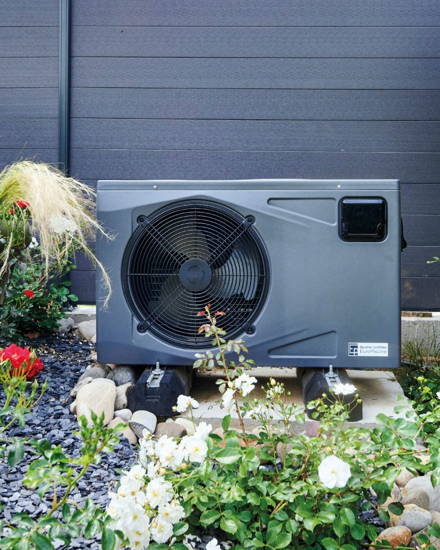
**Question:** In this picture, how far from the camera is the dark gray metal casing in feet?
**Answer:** 7.6

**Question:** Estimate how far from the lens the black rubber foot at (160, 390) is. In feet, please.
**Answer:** 7.5

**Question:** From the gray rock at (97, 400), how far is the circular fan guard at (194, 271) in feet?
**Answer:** 1.6

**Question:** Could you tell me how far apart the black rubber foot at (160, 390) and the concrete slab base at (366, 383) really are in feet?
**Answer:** 2.5

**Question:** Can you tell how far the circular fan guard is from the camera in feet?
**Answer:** 7.7

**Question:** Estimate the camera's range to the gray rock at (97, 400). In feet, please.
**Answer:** 7.2

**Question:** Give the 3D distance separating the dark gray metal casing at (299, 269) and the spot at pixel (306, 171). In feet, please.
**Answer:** 3.7

